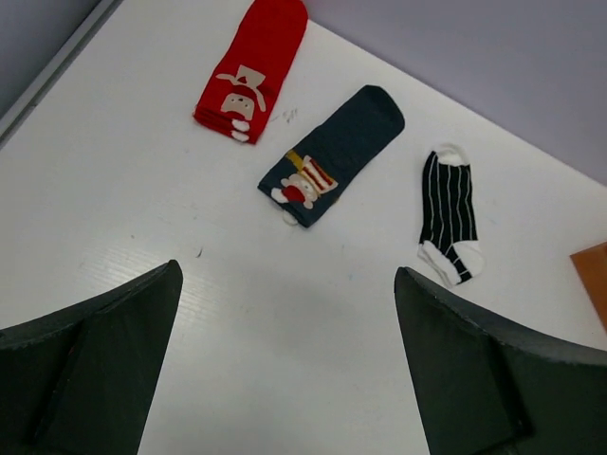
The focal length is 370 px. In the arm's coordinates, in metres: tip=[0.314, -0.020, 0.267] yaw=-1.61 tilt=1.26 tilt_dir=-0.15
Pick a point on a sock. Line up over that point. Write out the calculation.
Sock: pixel (306, 182)
Spot straight below the gripper: (214, 330)
Error right in the image ≈ 0.091 m
Error up in the image ≈ 0.176 m
Image right, in the arm's axes = (cos(yaw), sin(yaw)) = (cos(-1.61), sin(-1.61)) = (-0.039, -0.999)
Image up, in the arm's axes = (-sin(yaw), cos(yaw)) = (0.999, -0.039)
Move = error right × image right + error up × image up = 0.091 × (-0.039, -0.999) + 0.176 × (0.999, -0.039) = (0.172, -0.098) m
New position = tip + move = (0.314, -0.020) + (0.172, -0.098) = (0.486, -0.118) m
Distance to move = √(0.172² + (-0.098)²) = 0.198 m
Lined up before moving (within 0.02 m)? 0.198 ≥ 0.02, so no
